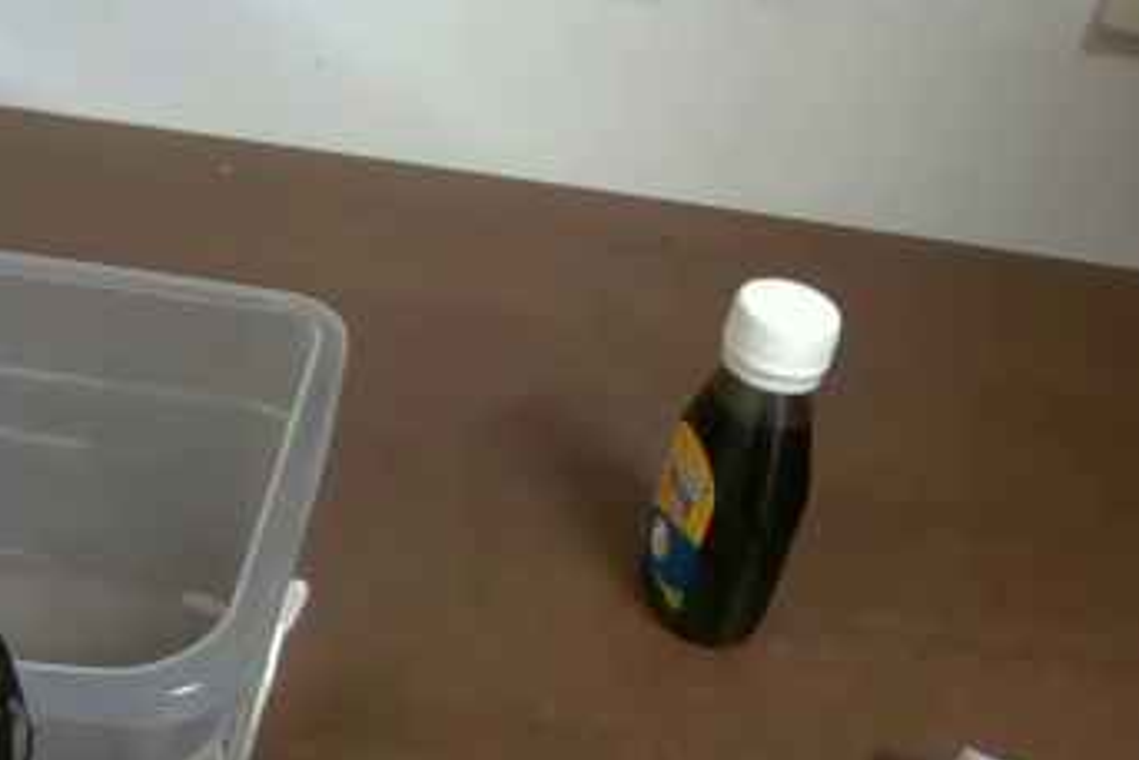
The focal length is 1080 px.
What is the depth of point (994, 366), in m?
0.544
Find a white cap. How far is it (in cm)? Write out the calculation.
Pixel: (782, 336)
Edges: (728, 315), (833, 357)
Apparent size = √((833 - 728)² + (357 - 315)²) = 113 px
Physical size ≈ 3.0 cm
Depth = focal length · physical size / apparent size = 1080 · 3.0 / 113 = 28.7 cm
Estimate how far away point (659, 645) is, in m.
0.333
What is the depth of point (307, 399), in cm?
24.0
